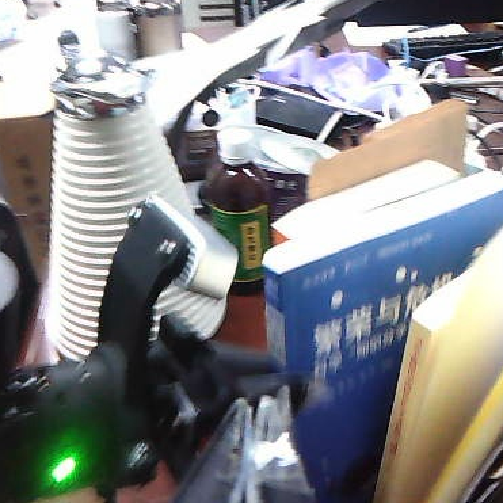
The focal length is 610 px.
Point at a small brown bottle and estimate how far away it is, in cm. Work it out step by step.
Position in the image: (236, 187)
Edges: (211, 211), (268, 209)
Size in the image = √((268 − 211)² + (211 − 209)²) = 57 px
Actual size ≈ 5.7 cm
Depth = focal length × actual size ÷ size in the image = 610 × 5.7 ÷ 57 = 61.0 cm
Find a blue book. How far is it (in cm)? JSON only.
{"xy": [345, 286], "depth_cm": 33.9}
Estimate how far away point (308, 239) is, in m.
0.338
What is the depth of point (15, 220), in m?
0.628
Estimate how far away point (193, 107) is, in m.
0.684
